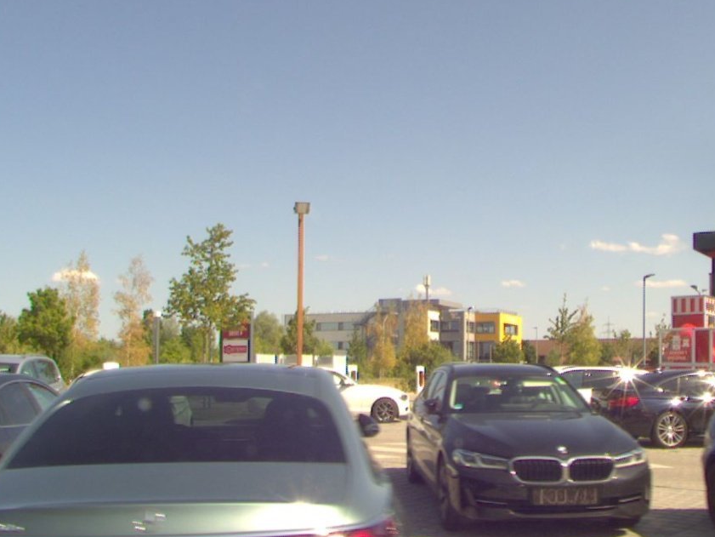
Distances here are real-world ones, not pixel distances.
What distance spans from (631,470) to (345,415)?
425cm

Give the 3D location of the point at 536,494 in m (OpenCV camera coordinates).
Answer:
(1.43, 1.72, 6.46)

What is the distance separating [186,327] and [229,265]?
8.19 ft

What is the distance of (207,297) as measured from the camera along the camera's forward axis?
28475mm

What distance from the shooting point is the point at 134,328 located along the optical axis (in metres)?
59.4

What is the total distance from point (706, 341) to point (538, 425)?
23.3 meters

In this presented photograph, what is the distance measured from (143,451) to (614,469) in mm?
4850

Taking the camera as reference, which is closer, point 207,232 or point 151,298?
point 207,232

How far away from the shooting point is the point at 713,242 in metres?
33.3

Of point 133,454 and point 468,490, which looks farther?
point 468,490

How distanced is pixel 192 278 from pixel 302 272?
6.23 m

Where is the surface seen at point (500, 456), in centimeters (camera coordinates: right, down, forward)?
(120, 152, 687)

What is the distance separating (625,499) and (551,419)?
1.15 metres

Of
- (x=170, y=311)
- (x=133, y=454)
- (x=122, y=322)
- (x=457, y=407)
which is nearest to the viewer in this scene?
(x=133, y=454)

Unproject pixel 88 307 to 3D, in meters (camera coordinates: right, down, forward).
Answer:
(-18.95, 2.78, 60.10)

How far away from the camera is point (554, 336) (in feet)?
155

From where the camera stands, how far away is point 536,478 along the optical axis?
22.2 ft

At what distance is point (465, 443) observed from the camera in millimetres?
7262

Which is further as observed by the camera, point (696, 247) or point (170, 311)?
point (696, 247)

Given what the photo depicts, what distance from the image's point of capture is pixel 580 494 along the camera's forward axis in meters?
6.76

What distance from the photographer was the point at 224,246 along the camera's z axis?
29.6m

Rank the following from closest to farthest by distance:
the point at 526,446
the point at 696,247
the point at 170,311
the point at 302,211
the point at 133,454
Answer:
1. the point at 133,454
2. the point at 526,446
3. the point at 302,211
4. the point at 170,311
5. the point at 696,247

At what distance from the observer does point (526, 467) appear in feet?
22.2
